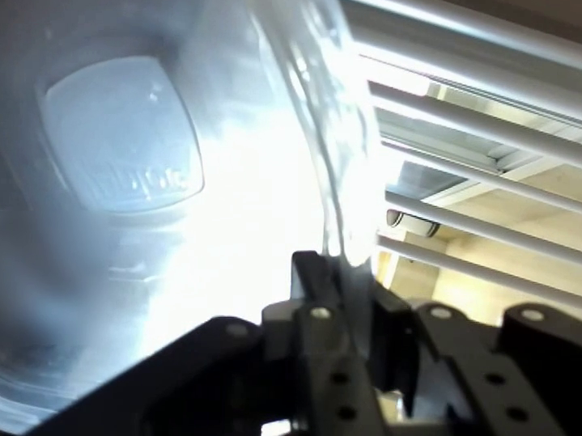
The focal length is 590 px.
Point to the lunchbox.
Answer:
(118, 135)

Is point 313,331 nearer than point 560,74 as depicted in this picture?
Yes

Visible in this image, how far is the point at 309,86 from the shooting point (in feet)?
0.469

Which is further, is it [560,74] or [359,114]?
[560,74]

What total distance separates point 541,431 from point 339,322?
0.157ft

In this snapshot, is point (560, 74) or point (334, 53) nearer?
point (334, 53)

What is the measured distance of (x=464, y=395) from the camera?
99 millimetres

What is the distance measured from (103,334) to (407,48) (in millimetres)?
748

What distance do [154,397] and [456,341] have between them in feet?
0.196

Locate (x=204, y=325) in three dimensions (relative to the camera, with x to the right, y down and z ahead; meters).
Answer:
(-0.018, 0.023, 0.123)

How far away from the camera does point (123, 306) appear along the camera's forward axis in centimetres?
23.2

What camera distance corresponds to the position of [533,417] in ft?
0.308

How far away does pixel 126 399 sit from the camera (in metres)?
0.098

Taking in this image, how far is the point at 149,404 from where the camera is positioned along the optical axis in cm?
9.6

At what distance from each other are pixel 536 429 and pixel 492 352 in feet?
0.078

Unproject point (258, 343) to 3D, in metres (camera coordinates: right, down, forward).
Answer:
(-0.007, 0.025, 0.119)

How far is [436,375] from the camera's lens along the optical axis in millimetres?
108

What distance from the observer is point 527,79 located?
890 mm
